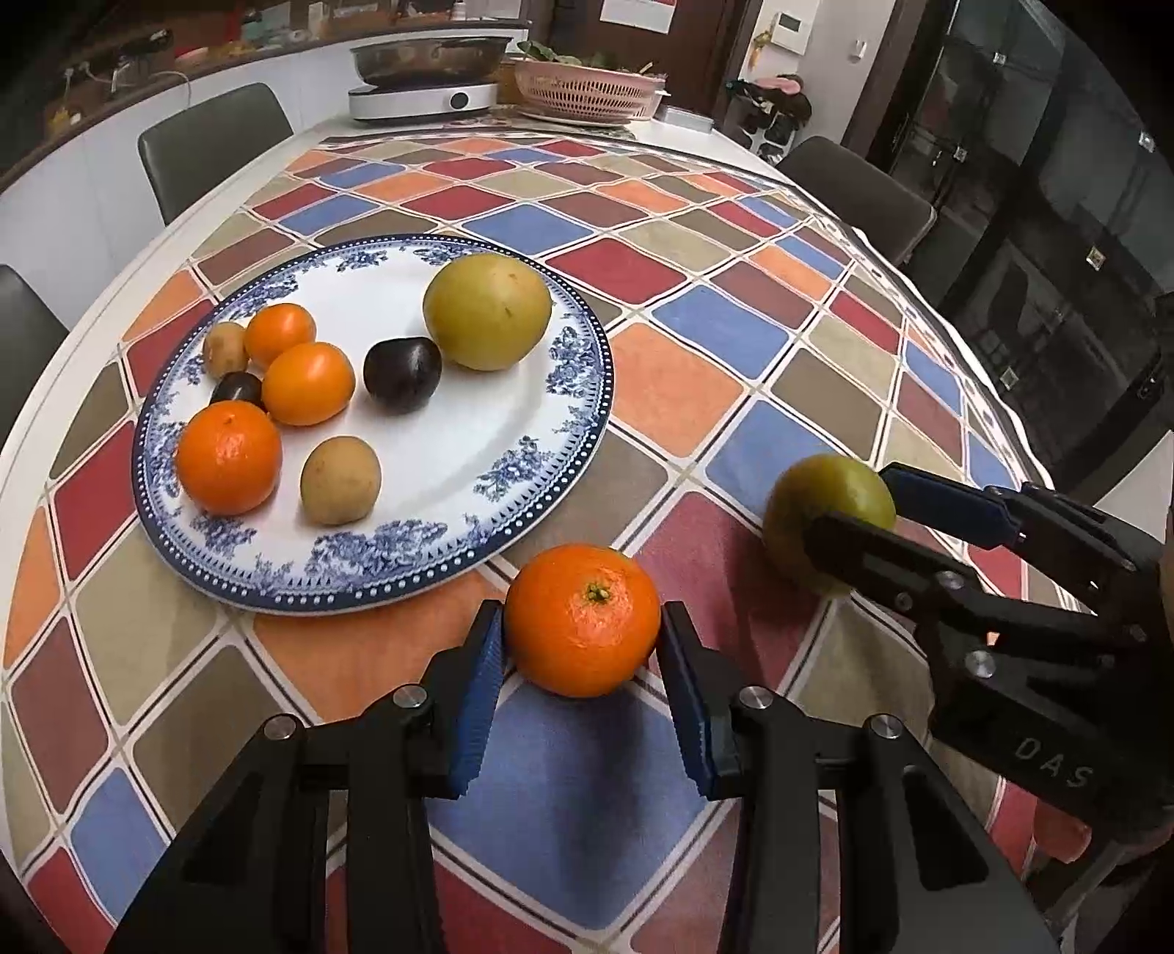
Give the 3D distance separating the orange near (580, 607) and the large green fruit near (486, 306). 11.0 cm
Quick one: is the orange near (580, 607) under 2 cm wide? nope
Which of these is closer to the viewer: the orange near (580, 607) or the large green fruit near (486, 306)? the orange
